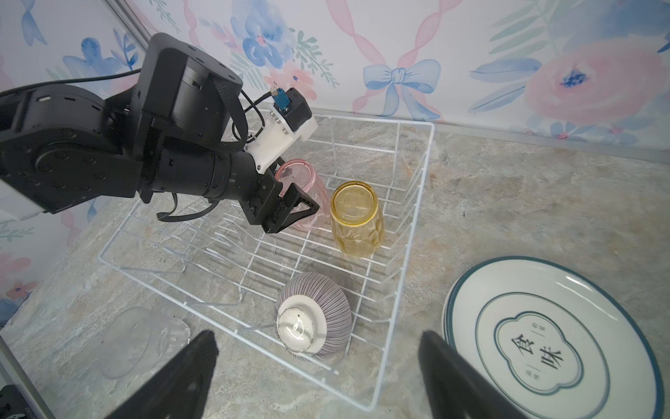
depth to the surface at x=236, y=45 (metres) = 0.557
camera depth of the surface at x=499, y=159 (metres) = 0.405
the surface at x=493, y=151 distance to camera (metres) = 0.413
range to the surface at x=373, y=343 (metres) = 0.312
